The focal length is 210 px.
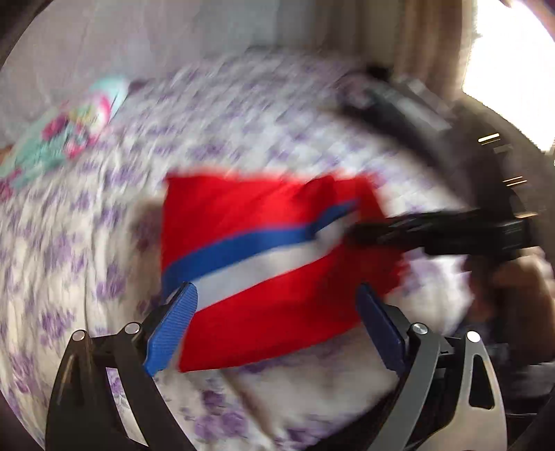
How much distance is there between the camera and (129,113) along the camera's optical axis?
446 mm

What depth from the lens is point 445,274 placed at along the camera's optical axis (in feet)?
0.63

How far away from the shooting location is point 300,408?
0.357 feet

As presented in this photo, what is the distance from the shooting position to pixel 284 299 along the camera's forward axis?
136mm

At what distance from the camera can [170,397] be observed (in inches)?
4.06

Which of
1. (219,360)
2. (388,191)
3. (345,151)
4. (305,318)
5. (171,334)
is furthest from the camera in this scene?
(345,151)

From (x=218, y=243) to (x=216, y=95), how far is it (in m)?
0.55

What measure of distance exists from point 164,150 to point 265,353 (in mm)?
341

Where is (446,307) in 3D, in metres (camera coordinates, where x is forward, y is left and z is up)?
(0.164, -0.184, -0.086)

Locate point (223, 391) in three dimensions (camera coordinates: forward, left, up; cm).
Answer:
(11.4, 3.7, -11.4)

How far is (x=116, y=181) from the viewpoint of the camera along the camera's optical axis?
254 mm

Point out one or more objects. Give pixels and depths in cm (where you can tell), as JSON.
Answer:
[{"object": "red pants", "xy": [263, 263], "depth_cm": 14.1}, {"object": "bed", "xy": [69, 243]}]

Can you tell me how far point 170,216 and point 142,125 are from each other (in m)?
0.40

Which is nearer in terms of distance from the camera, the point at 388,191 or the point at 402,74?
the point at 388,191

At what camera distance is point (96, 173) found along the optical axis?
257 mm

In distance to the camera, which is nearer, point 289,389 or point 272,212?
point 289,389

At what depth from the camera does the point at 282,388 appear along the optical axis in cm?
11.9

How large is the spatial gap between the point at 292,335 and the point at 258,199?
106 millimetres
